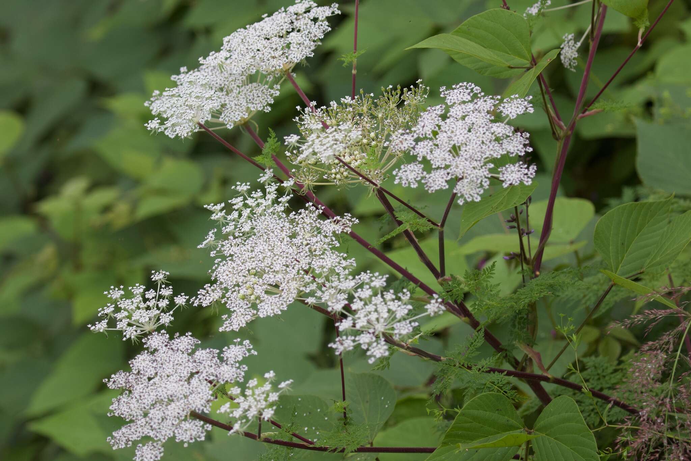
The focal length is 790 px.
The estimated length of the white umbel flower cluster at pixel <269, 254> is 9.7 cm.
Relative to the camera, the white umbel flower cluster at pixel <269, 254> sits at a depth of 42.5 cm.
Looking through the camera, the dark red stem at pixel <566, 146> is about 46.2 cm away.
